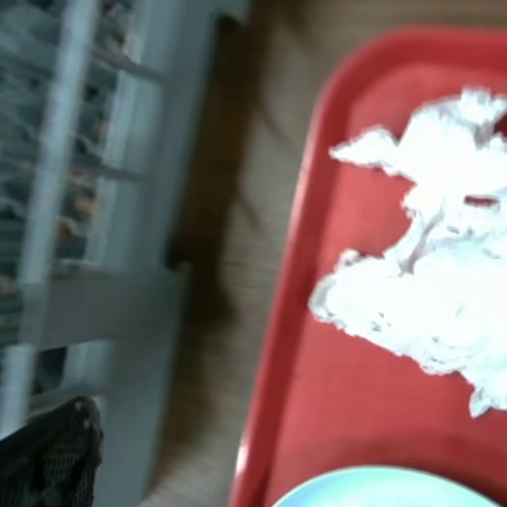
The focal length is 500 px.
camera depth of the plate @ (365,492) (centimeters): 25
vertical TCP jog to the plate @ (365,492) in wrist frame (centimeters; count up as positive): -15
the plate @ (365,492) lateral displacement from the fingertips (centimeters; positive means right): 3
